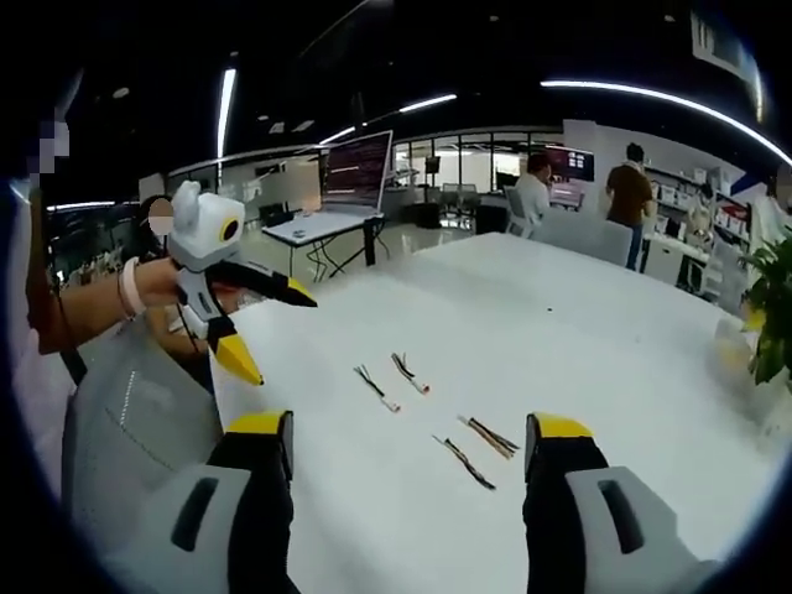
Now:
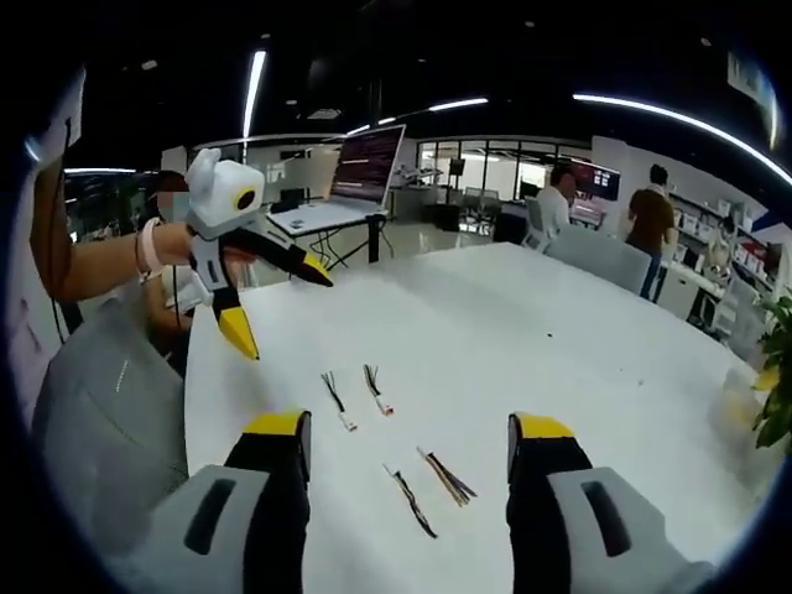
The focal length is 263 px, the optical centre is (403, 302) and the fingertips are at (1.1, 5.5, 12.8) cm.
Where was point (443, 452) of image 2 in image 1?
[482, 416]
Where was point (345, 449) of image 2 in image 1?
[393, 428]
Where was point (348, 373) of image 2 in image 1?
[378, 362]
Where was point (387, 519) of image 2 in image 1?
[448, 481]
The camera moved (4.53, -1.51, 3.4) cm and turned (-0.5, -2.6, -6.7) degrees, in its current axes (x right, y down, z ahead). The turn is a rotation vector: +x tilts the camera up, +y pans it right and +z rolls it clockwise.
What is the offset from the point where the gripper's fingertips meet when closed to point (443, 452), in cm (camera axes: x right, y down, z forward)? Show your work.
Same point in image 1: (482, 416)
Lens distortion: significant, but it mostly cancels in the depth
With the camera's turn undone = (482, 416) rotated by (0.5, 2.6, 6.7) degrees = (481, 424)
Disparity in x = 481 - 443 = 38 px
Pixels from centre = 481 - 403 = 78 px
Depth = (focal length * move right - pixels from centre * move ahead) / disparity = (263 * 4.53 - 78 * 3.4) / 38 = (1191.39 - 265.2) / 38 = 926.19 / 38 = 24.4 cm
Right of the camera ~ 4.2 cm
Down from the camera ~ 16.0 cm
From the fingertips = (right, down, depth) - fingertips = (4.2, 16.0, 24.4) - (1.1, 5.5, 12.8) = (3.1, 10.5, 11.6) cm
Between the fingers? no
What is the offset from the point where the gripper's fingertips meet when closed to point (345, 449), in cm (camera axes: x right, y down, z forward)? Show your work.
Same point in image 1: (393, 428)
Lens distortion: too large to triangulate
Depth by eye ~ 23.4 cm
Right of the camera ~ -5.9 cm
Down from the camera ~ 15.1 cm
From the fingertips = (right, down, depth) - fingertips = (-5.9, 15.1, 23.4) - (1.1, 5.5, 12.8) = (-7.0, 9.6, 10.6) cm
Between the fingers? no
